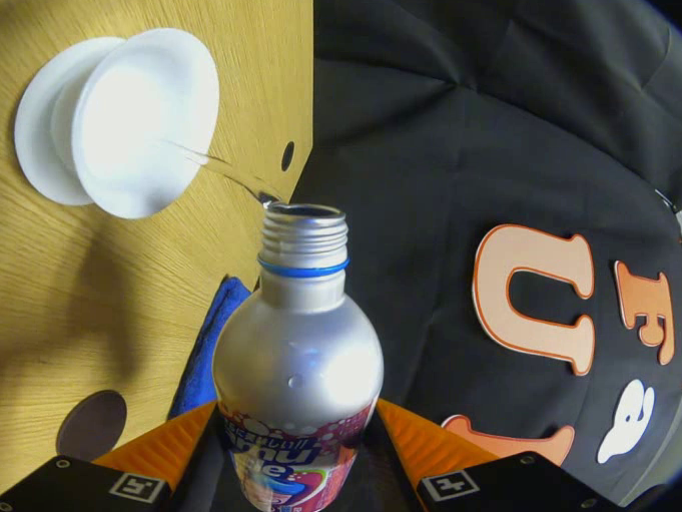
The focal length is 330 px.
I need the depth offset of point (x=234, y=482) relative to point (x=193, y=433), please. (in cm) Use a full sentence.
Depth-wise, point (x=234, y=482) exceeds point (x=193, y=433) by 26.7cm.

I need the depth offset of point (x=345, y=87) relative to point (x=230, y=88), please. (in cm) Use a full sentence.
Depth-wise, point (x=345, y=87) exceeds point (x=230, y=88) by 32.5cm.

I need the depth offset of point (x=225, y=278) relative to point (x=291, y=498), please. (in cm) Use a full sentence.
Depth-wise, point (x=225, y=278) exceeds point (x=291, y=498) by 26.5cm.

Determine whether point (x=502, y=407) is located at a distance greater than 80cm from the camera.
No.

